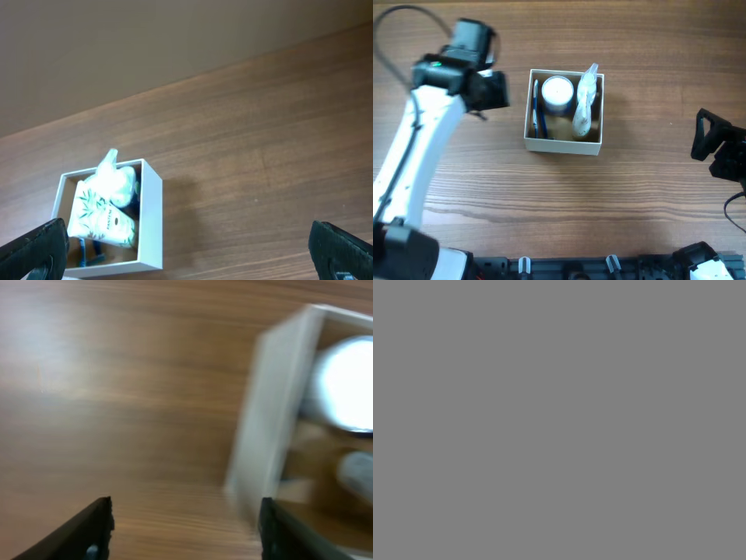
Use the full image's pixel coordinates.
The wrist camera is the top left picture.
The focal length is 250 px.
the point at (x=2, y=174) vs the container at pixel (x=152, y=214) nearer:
the container at pixel (x=152, y=214)
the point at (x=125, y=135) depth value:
0.680 m
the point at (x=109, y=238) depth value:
0.395 m
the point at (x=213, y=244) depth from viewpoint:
0.467 m
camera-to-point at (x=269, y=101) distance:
0.605 m
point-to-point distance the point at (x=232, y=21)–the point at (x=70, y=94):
0.482 m
